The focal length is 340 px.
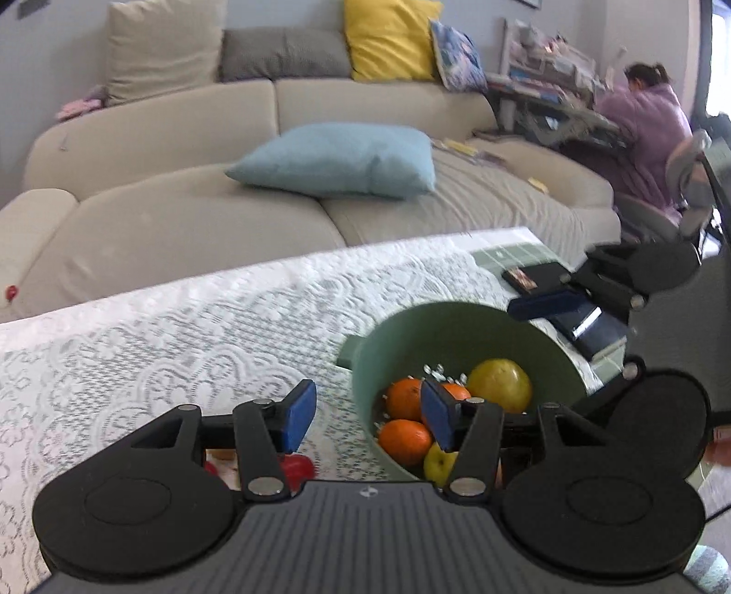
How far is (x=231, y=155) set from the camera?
1012mm

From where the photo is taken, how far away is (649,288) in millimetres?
123

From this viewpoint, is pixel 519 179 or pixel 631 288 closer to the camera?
pixel 631 288

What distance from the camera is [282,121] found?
105.6cm

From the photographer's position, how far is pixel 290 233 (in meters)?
0.60

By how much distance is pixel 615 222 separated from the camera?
0.96 meters

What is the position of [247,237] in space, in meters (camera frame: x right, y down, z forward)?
(-0.208, -0.106, 0.577)

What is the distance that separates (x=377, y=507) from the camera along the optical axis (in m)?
0.05

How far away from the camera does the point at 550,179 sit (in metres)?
0.99

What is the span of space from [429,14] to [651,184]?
117.1 cm

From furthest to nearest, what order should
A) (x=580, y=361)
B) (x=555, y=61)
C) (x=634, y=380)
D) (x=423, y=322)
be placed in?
(x=555, y=61) → (x=580, y=361) → (x=423, y=322) → (x=634, y=380)

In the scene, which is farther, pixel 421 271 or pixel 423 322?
pixel 421 271

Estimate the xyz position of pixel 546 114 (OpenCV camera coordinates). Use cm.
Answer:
(86.1, -87.8, 130.8)

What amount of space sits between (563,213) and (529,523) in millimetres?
1019

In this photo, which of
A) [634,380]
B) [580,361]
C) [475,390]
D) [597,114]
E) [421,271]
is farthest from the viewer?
[597,114]

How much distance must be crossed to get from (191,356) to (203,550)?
14.11 inches

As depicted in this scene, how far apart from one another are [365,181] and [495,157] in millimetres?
632

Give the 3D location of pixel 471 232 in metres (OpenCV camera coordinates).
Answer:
(0.209, -0.127, 0.646)

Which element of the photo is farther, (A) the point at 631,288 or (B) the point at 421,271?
(B) the point at 421,271

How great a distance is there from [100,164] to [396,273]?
1.07m

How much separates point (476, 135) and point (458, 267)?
1.07 m

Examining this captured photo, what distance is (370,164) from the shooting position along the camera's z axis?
667 millimetres

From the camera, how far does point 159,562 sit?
0.03 m
